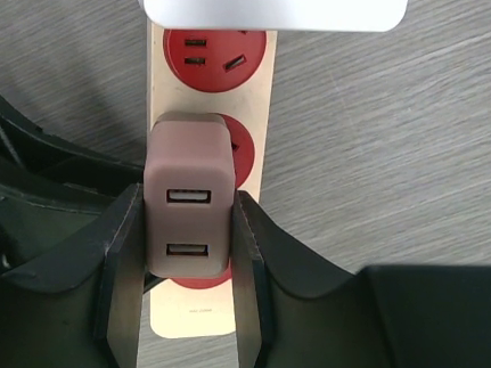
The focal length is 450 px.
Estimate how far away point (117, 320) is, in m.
0.078
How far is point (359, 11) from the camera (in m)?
0.110
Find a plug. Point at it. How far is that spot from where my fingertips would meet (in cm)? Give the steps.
Where the fingertips would meet: at (189, 200), depth ≈ 14.9 cm
Plug: at (189, 180), depth ≈ 12.3 cm
Forward = object depth − fingertip depth = 12.3 − 14.9 = -2.6 cm
Right of the fingertips ≈ 0.1 cm
Down from the fingertips ≈ -0.9 cm
Distance = √(forward² + right² + down²) = √((-2.6)² + 0.1² + (-0.9)²) = 2.8 cm
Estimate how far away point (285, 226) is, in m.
0.237
